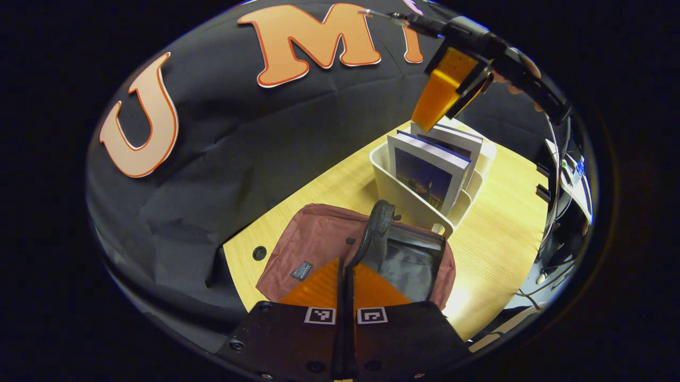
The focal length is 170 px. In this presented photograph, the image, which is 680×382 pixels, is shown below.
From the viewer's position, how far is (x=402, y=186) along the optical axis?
0.319 meters

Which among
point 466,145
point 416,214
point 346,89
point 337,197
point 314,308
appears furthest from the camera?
point 337,197

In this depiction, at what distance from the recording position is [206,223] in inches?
16.05

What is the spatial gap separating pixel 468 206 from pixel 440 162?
0.518 feet

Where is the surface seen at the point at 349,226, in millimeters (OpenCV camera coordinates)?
(23, 82, 375)

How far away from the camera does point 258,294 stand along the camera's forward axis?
1.193 feet

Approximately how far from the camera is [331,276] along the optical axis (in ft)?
0.361

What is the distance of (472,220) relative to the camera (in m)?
0.358

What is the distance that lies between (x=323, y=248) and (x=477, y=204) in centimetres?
46.0

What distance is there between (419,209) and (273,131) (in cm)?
40.3

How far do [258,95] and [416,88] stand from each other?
2.251 ft

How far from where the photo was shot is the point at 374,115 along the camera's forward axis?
0.568 meters

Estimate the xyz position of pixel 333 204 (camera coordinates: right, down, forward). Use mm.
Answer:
(-18, 37, 535)

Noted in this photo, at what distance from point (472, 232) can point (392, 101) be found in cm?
60.0

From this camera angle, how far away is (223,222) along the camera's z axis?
0.452m

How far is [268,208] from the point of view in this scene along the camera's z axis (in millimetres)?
556

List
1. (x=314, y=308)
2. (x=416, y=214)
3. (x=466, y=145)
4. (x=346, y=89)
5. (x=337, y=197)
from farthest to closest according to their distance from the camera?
(x=337, y=197) > (x=346, y=89) > (x=416, y=214) > (x=466, y=145) > (x=314, y=308)

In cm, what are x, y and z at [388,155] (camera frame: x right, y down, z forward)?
(12.0, -10.8, 39.7)

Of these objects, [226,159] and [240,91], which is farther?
[226,159]

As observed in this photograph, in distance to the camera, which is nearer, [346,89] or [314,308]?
[314,308]

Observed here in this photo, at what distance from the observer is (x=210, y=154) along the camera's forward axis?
31.1 centimetres

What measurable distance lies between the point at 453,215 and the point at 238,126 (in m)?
0.571

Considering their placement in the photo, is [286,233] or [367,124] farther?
[367,124]
